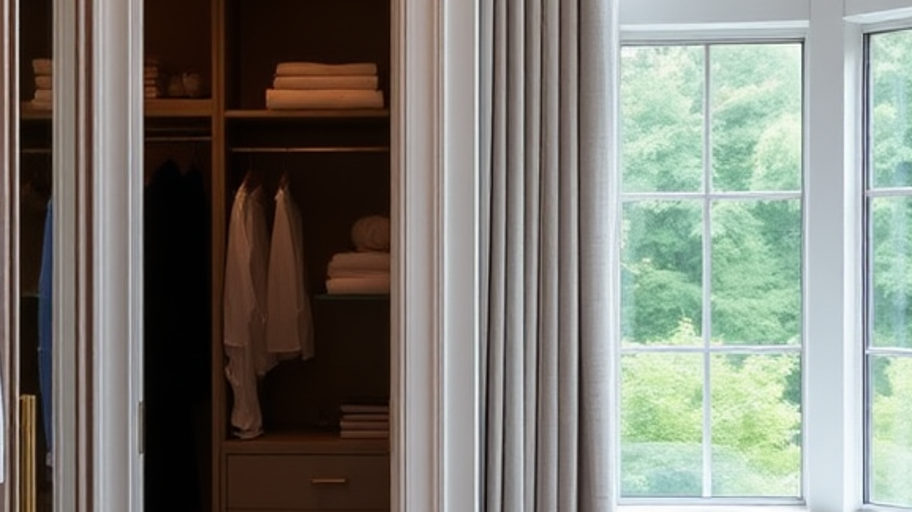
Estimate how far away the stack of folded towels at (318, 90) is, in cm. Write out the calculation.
Edges: (266, 91), (382, 92)
True span ≈ 34.1 cm
Span in the image = √((382 - 266)² + (92 - 91)²) = 116 px
Focal length ≈ 1710 px
Depth = focal length × true span / span in the image = 1710 × 34.1 / 116 = 502.7 cm
